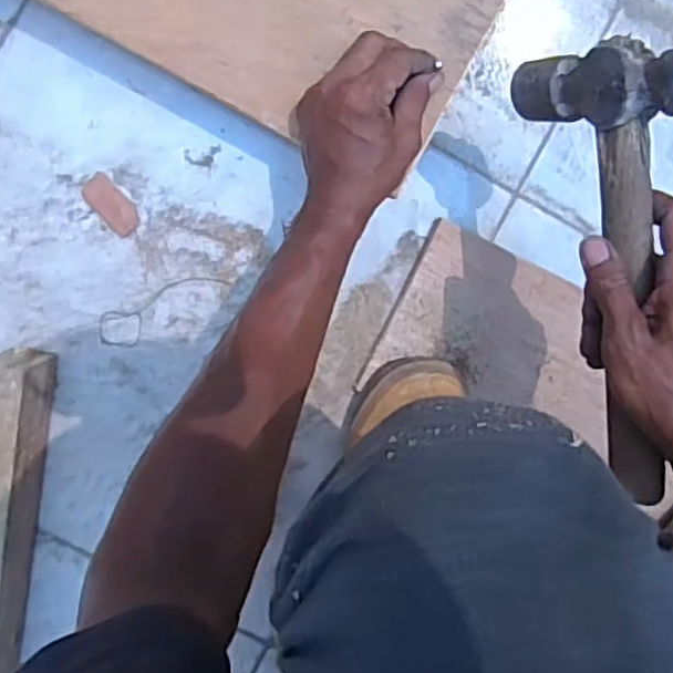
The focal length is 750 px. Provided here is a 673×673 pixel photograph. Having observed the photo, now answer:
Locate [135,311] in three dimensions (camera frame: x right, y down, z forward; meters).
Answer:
(-0.152, -0.024, 0.600)

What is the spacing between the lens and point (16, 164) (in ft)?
1.881

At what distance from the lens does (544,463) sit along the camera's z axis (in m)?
0.227

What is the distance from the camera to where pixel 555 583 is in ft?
0.667

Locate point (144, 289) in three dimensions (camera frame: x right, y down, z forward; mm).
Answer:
(-146, -41, 597)

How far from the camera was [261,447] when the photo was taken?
16.06 inches

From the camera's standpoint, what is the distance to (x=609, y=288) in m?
0.387

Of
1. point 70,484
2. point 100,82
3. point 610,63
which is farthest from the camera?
point 70,484

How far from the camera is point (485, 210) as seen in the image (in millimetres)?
588

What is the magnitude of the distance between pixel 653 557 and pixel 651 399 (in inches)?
7.00

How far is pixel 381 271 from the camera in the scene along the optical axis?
594 millimetres

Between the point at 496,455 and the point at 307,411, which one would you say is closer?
the point at 496,455

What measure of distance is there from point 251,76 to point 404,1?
0.119m

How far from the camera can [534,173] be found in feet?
1.920

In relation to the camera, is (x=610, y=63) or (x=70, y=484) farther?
(x=70, y=484)

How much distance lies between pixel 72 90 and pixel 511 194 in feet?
1.147

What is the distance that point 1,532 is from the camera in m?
0.562

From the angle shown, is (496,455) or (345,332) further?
(345,332)

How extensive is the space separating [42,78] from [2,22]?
0.162 feet

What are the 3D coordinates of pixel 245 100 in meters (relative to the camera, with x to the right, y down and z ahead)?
(-0.063, -0.164, 0.502)

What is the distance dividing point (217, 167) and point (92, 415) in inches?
8.25

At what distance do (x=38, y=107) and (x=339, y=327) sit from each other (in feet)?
0.929

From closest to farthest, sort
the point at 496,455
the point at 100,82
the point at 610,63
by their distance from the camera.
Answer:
the point at 496,455, the point at 610,63, the point at 100,82
